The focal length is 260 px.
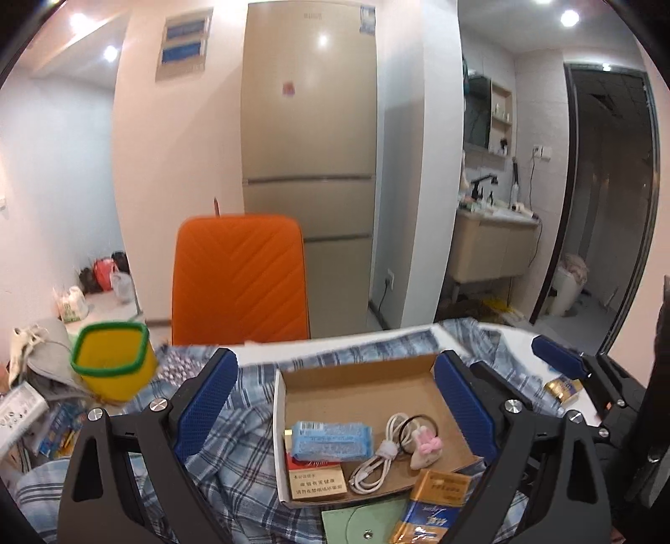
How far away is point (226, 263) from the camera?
0.578 m

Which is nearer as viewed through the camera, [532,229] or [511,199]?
[532,229]

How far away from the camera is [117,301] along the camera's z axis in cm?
174.0

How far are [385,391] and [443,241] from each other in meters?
1.086

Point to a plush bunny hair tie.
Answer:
(425, 450)

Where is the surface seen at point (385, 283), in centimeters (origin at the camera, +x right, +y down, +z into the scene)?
(31.8, 2.5, 157.3)

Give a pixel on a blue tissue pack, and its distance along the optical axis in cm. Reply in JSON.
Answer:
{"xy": [331, 439], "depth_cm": 22.5}

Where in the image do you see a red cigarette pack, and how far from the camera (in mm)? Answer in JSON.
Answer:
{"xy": [316, 481], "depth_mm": 201}

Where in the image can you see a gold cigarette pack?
(431, 510)

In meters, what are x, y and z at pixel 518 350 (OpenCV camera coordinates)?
(0.369, 0.143, 0.403)

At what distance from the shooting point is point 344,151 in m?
0.879

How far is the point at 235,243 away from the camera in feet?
1.868

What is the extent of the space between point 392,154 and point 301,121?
68.3 cm

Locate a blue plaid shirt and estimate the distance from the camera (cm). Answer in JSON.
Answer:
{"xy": [234, 473], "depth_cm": 21.4}

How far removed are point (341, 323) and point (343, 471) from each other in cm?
99.6

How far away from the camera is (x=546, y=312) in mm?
1726

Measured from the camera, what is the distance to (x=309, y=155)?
0.858 meters

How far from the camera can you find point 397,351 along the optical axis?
0.426 meters

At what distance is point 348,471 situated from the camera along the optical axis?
229 mm

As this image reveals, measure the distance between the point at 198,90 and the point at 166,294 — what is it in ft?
4.283

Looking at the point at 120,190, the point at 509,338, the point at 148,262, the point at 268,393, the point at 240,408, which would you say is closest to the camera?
the point at 240,408

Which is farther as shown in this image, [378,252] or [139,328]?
[378,252]

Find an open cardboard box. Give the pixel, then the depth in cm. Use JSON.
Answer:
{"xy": [364, 376], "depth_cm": 34.8}
